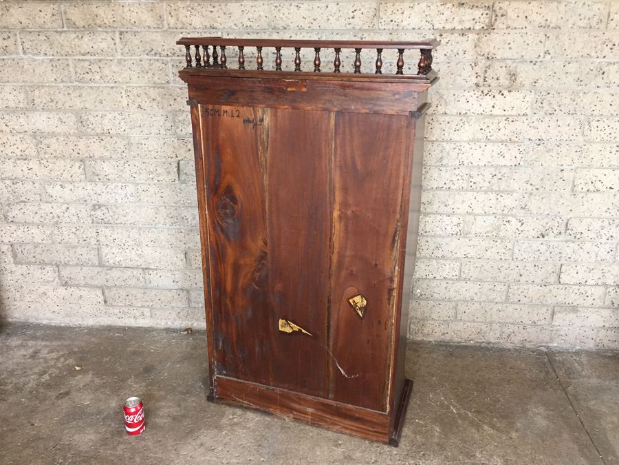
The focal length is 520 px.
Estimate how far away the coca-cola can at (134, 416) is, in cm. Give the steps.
Edges: (131, 397), (136, 435)
Real span ≈ 13.6 cm
Span in the image = √((136 − 131)² + (435 − 397)²) = 38 px
Distance = focal length × real span / span in the image = 520 × 13.6 / 38 = 186.1 cm
